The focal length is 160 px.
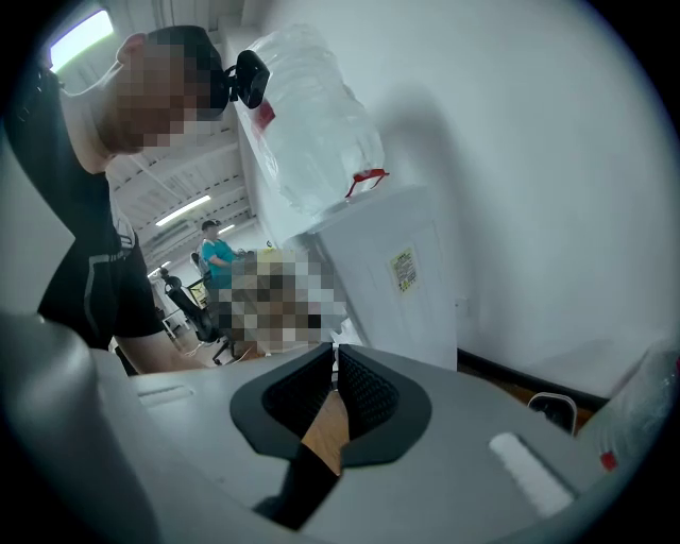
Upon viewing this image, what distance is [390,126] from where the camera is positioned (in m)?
0.42

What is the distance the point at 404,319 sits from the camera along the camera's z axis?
0.28 m

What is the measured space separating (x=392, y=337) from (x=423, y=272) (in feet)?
0.45

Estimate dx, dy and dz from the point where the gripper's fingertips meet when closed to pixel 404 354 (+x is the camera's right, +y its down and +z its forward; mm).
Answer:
(137, 119, 186)

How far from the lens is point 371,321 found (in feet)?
0.80

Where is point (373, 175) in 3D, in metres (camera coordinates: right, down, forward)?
(0.064, -0.180, 0.278)

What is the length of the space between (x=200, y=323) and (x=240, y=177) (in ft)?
11.85

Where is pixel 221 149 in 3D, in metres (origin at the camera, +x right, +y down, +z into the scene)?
(-1.919, -1.958, 1.879)

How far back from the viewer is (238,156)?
2.61 meters

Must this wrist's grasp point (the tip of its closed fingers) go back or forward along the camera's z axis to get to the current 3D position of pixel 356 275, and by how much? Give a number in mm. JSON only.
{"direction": "forward", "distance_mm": 118}

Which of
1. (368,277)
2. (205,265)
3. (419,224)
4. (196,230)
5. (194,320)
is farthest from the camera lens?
(196,230)

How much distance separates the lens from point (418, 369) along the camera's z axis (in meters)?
0.07

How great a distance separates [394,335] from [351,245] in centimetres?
18.2

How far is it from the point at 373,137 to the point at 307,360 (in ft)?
1.15

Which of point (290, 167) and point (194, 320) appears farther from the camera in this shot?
point (194, 320)

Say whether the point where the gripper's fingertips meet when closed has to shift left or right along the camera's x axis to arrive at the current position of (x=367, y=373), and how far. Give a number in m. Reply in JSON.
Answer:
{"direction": "right", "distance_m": 0.021}

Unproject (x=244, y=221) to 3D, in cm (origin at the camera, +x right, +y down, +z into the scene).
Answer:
(-325.0, -165.8, 490.7)

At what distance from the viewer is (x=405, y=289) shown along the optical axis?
0.894ft

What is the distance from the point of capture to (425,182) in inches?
17.22

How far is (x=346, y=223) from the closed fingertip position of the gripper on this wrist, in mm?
156

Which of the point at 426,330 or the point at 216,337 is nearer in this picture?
the point at 426,330

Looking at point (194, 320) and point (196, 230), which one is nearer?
point (194, 320)

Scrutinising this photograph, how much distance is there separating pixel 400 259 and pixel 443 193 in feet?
1.10

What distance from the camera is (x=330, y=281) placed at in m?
0.22

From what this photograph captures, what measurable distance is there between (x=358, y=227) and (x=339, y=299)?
10.4 centimetres

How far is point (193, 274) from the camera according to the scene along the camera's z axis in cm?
421.2

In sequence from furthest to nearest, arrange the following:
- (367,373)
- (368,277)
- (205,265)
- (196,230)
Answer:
(196,230) → (205,265) → (368,277) → (367,373)
